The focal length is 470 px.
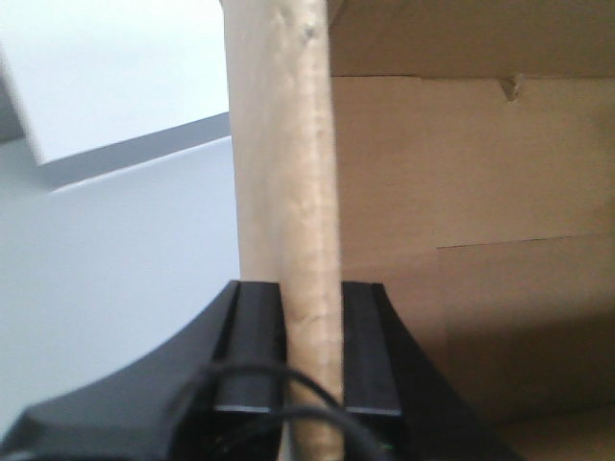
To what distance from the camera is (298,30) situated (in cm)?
9.0

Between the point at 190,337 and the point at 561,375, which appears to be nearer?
the point at 190,337

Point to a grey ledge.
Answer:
(125, 154)

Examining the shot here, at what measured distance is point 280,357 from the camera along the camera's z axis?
0.085 meters

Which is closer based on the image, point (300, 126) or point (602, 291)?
point (300, 126)

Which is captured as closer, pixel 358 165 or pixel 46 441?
pixel 46 441

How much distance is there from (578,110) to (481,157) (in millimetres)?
106

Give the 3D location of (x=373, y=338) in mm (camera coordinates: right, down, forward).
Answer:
(14, 24, 87)

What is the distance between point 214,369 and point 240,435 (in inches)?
0.42

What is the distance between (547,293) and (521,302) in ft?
0.076

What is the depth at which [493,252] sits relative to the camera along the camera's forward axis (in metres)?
0.355

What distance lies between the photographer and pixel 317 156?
0.089 metres

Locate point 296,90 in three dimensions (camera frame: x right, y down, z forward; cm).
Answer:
(0.0, -2.3, 9.0)

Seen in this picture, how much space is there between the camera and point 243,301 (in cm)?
9.7

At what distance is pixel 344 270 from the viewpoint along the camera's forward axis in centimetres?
33.7

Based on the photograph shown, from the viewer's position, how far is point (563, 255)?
14.52 inches

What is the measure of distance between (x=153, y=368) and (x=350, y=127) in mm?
277

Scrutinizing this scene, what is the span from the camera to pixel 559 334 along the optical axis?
35.7 cm
